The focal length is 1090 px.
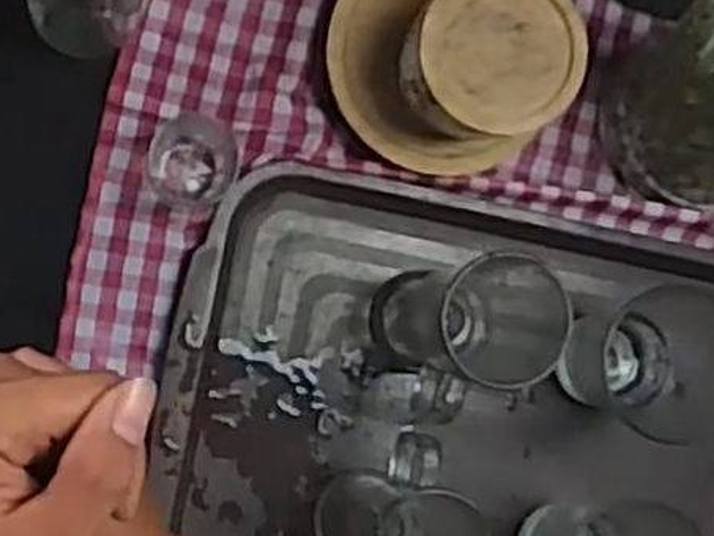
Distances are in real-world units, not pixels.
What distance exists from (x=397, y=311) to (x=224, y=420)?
0.457 ft

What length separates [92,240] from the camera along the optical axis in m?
0.701

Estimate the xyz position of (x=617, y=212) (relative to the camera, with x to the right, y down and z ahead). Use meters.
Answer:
(0.174, -0.037, 0.784)

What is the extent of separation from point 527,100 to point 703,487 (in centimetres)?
31.5

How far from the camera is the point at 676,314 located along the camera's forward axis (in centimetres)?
78.0

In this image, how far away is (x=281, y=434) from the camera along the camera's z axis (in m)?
0.734

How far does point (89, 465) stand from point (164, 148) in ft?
1.451

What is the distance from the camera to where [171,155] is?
71.4 centimetres

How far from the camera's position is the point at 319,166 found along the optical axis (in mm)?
732

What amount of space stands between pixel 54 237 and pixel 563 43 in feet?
1.098

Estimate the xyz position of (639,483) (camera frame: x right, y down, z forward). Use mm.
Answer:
(189, 147, 774)

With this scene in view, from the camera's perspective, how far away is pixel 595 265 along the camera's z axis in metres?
0.804

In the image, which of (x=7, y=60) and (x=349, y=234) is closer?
(x=7, y=60)

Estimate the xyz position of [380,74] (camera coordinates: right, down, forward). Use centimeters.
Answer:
(1.4, -12.5, 72.7)

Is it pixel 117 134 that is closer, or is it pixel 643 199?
pixel 117 134

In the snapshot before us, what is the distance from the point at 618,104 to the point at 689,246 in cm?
10.9

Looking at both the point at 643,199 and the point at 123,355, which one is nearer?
the point at 123,355

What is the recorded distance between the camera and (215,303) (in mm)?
714

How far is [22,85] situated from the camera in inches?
26.77

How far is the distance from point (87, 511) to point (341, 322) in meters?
0.456

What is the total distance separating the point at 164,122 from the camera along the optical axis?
71.2 cm
